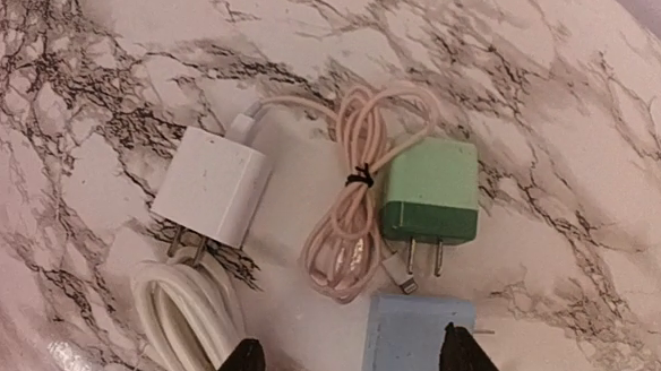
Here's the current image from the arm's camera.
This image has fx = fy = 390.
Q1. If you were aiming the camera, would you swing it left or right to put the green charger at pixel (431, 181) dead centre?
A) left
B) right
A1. B

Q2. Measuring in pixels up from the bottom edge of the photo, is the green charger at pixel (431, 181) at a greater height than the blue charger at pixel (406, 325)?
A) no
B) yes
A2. B

